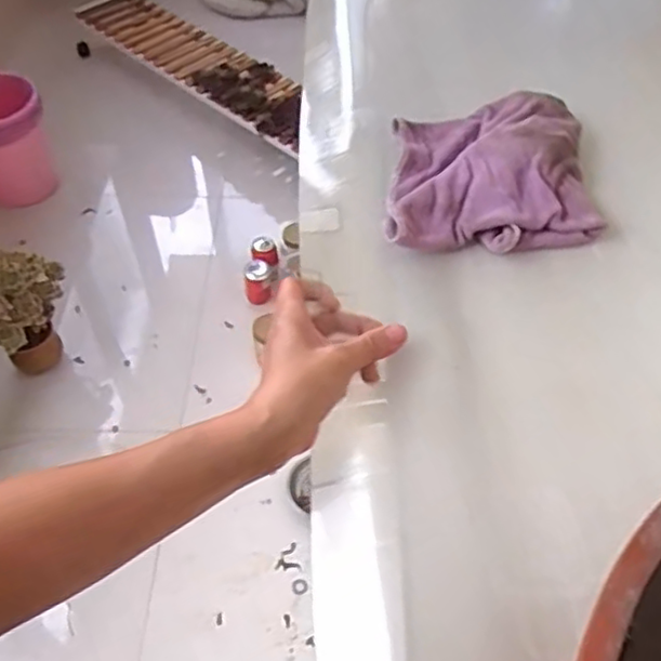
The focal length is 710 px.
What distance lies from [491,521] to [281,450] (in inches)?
5.37

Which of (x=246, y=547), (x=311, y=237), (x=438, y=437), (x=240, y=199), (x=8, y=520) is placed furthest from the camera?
(x=240, y=199)

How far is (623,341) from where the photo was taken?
521 millimetres

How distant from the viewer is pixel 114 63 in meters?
2.373

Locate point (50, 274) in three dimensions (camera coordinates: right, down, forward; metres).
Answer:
(-0.574, -0.115, 1.483)

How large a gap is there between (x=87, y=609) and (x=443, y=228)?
108.9 cm

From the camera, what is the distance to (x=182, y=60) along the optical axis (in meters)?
2.219

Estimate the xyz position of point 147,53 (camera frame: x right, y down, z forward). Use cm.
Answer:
(-55.8, -85.0, 221.6)

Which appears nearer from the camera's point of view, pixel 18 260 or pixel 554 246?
pixel 554 246

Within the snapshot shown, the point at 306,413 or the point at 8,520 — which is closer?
the point at 8,520

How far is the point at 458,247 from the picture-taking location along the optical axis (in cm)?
56.4

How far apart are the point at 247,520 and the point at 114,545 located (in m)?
1.030

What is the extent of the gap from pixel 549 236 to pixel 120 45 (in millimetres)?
2033

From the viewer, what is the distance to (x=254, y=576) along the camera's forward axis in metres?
1.342

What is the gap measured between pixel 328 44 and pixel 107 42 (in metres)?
1.796

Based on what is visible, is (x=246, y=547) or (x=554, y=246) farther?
(x=246, y=547)

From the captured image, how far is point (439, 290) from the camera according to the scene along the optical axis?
540mm

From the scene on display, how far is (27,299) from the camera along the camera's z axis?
1437mm

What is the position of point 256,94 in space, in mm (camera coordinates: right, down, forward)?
(-208, -674, 2053)

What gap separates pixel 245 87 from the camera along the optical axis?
82.53 inches

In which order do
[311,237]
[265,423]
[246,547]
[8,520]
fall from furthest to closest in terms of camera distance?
1. [246,547]
2. [311,237]
3. [265,423]
4. [8,520]

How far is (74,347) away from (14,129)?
559mm

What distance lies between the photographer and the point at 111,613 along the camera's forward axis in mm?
1309
